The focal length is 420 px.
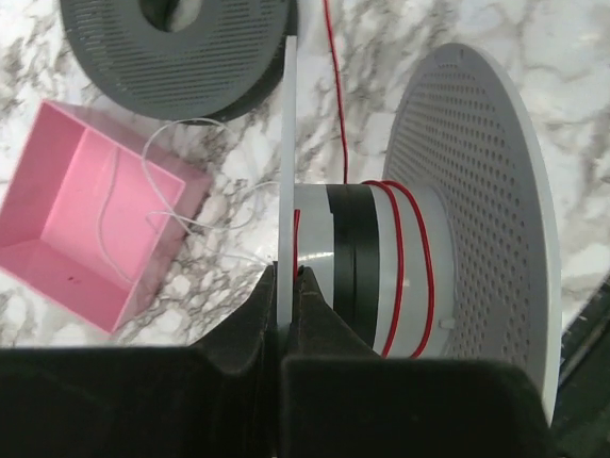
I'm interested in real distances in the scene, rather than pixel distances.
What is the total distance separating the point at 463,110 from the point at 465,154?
1.7 cm

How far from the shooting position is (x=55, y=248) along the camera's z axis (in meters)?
0.463

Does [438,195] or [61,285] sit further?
[61,285]

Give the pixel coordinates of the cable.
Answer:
[340, 101]

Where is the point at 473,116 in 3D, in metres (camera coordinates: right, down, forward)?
(0.057, -0.038, 0.140)

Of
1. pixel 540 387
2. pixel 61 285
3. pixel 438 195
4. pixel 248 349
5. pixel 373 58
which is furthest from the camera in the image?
pixel 61 285

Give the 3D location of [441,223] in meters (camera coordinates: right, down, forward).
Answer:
(0.053, -0.002, 0.161)

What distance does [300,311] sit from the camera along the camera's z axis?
0.101 m

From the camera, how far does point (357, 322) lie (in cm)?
15.8

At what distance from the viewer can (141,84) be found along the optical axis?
0.356m

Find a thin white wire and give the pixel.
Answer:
[157,192]

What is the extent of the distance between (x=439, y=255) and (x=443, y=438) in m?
0.132

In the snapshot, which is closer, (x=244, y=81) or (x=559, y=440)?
(x=244, y=81)

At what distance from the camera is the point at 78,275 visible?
1.453ft

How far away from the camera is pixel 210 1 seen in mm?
337

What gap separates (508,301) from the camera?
0.382 ft

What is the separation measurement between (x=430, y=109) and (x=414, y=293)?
8.1 cm

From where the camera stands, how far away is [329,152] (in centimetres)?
41.1

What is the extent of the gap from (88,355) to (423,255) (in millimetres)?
137
